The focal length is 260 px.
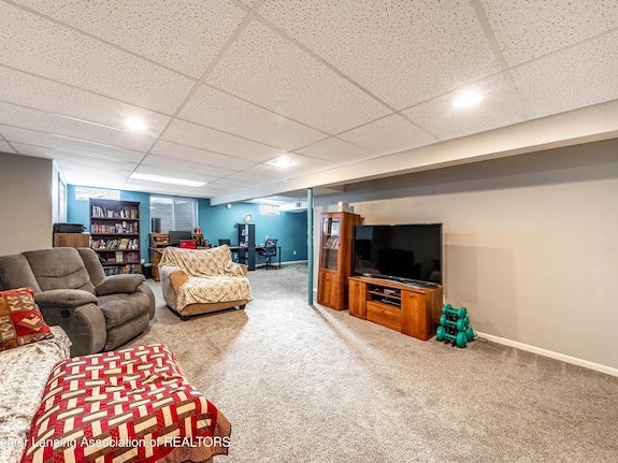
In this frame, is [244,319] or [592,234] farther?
[244,319]

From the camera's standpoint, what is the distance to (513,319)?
2.99 m

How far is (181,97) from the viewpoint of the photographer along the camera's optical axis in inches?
69.3

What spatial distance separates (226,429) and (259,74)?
5.94 ft

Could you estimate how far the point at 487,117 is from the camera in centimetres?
216

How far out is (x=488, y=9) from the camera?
110cm

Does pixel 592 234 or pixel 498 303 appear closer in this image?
pixel 592 234

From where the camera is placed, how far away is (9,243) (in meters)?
2.99

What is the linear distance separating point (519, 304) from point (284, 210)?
721cm

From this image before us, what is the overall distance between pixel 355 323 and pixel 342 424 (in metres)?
1.94

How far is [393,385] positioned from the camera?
85.1 inches

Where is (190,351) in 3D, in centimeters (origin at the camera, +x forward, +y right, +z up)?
(260, -121, -122)

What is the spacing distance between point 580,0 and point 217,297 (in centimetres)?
401

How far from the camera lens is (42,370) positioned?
135 cm

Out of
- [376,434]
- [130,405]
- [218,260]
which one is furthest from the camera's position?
[218,260]

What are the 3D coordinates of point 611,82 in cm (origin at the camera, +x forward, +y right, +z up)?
(168, 180, 90)

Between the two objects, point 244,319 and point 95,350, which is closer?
point 95,350

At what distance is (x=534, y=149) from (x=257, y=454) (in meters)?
3.11

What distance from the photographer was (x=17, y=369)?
1.33 meters

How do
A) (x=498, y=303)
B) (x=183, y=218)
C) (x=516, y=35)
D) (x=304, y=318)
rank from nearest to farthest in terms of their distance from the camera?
1. (x=516, y=35)
2. (x=498, y=303)
3. (x=304, y=318)
4. (x=183, y=218)

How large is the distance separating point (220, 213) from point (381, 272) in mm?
5656

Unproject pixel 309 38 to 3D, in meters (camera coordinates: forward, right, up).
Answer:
(1.23, -0.01, 0.90)

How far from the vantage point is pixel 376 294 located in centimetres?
379
